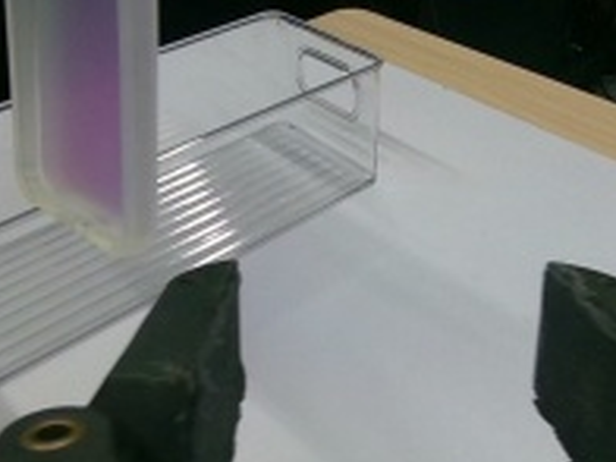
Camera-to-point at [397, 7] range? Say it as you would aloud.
one hundred sixty-five centimetres
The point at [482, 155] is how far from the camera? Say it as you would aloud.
forty-one centimetres
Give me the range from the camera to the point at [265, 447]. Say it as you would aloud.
twenty-six centimetres
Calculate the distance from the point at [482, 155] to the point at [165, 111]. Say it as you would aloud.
twenty-one centimetres
